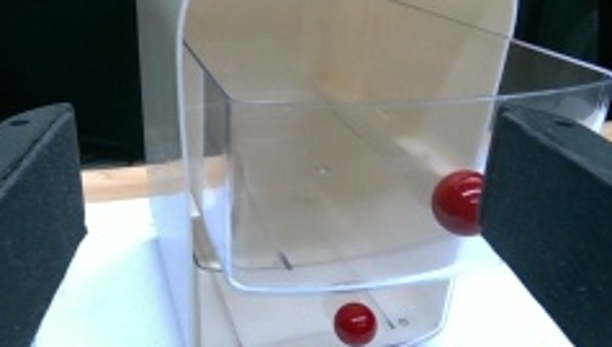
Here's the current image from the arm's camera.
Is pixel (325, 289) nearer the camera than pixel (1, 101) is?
Yes.
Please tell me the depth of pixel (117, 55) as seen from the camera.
About 1884 mm.
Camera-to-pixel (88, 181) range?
About 468 mm.
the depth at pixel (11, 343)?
About 75 mm.
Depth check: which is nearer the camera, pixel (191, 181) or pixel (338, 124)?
Pixel (338, 124).
